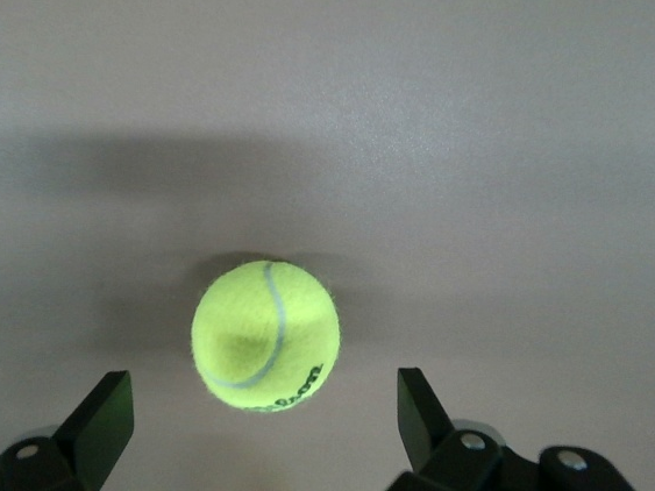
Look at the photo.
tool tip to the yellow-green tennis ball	1.1 inches.
